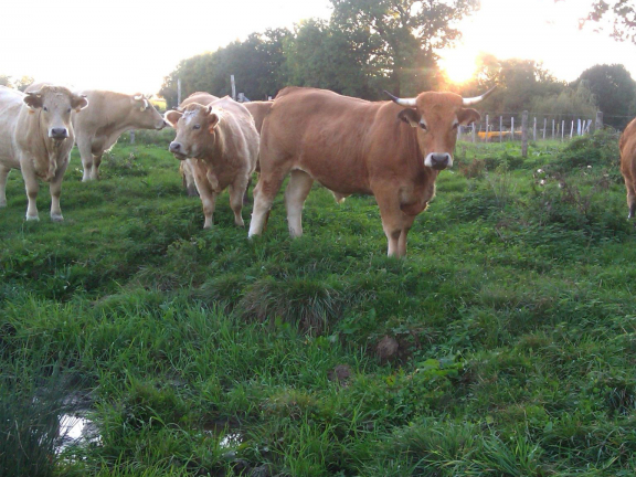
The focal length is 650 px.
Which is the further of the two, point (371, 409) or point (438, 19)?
point (438, 19)

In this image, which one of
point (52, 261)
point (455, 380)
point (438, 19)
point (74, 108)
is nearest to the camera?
point (455, 380)

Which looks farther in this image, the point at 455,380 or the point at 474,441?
the point at 455,380

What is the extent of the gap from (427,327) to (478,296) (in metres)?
0.69

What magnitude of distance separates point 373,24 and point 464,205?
34385mm

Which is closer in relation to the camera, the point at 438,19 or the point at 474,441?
the point at 474,441

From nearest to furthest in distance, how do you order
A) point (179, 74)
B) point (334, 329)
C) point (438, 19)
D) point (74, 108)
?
point (334, 329), point (74, 108), point (438, 19), point (179, 74)

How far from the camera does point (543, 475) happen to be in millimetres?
3439

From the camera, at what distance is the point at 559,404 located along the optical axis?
13.6ft

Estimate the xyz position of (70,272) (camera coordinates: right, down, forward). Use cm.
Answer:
(-266, 36, 716)

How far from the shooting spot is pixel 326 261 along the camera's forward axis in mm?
6864

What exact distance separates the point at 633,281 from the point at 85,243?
6.23 metres

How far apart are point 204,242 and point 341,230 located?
1.90 metres

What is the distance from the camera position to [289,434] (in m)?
4.05

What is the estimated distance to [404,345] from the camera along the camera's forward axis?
5314 mm

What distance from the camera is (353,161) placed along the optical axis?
7223 mm

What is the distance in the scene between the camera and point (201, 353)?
539 centimetres

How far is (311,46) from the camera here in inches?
1665

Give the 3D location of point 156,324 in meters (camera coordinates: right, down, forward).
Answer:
(-1.43, 0.76, 5.87)

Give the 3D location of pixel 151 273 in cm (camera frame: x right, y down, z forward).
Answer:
(-175, 37, 700)

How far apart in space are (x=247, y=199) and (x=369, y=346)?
5.59 m

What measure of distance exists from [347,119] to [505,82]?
46993 mm

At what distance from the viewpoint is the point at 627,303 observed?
5553mm
